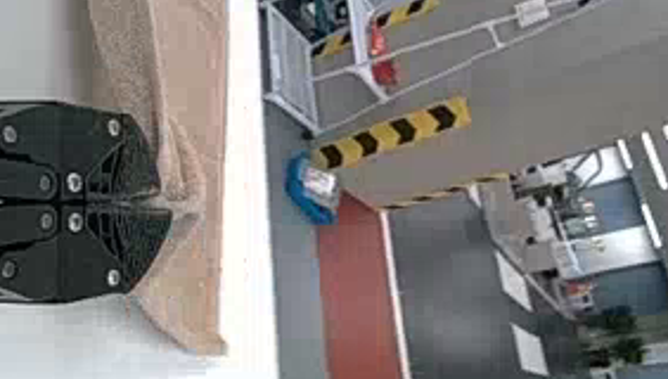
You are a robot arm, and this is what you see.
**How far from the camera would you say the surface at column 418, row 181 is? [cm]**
279.6 cm

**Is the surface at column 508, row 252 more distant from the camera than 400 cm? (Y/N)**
Y

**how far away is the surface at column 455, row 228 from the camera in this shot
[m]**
5.014 m

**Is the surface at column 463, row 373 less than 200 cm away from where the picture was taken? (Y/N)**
N

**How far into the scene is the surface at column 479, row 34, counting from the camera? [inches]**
91.0 in

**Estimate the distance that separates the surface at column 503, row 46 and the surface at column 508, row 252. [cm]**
550.9 cm

